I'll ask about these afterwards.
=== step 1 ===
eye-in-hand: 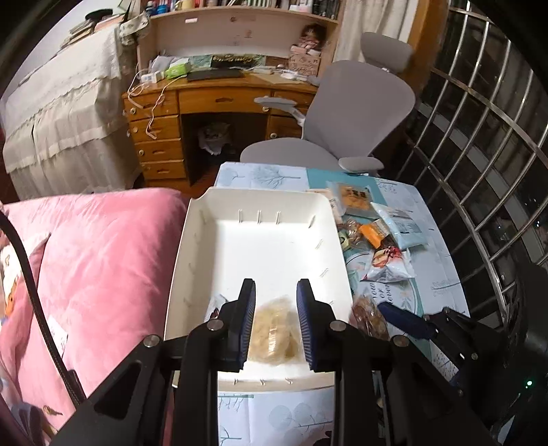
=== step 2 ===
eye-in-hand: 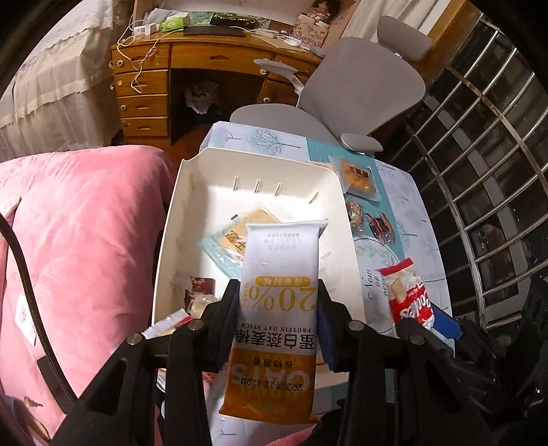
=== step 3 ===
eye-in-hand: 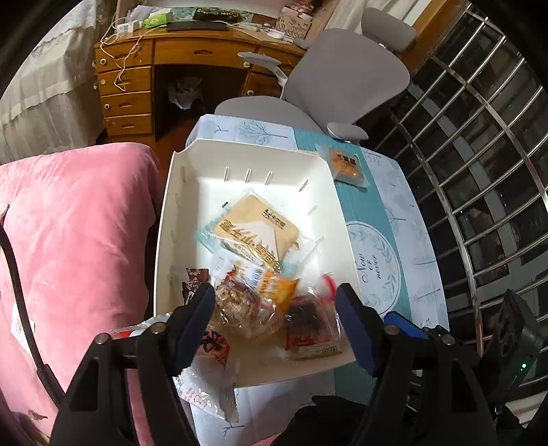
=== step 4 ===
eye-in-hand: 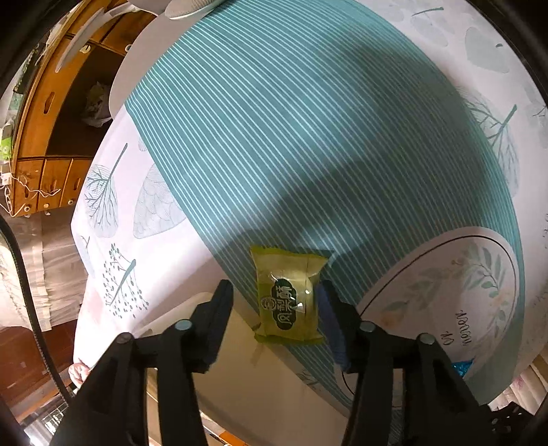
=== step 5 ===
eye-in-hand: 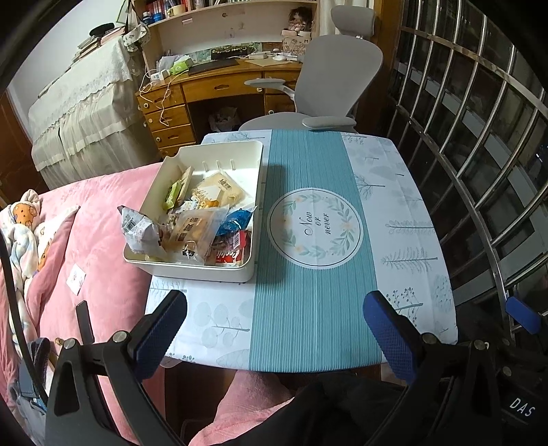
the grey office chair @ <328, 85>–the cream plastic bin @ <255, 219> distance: 0.818 m
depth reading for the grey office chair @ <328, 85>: 0.769 m
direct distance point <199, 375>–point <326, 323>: 0.837 m
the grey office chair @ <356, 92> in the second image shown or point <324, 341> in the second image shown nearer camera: Point <324, 341> in the second image shown
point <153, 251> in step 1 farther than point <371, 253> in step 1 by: 0.075 m
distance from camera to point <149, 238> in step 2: 0.478 m
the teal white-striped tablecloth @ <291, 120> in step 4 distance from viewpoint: 0.120 m
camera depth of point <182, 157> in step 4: 0.144 m
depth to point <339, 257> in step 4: 0.130 m
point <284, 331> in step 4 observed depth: 0.132 m
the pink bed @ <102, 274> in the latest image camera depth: 0.517 m
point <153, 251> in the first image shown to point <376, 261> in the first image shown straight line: 0.539 m
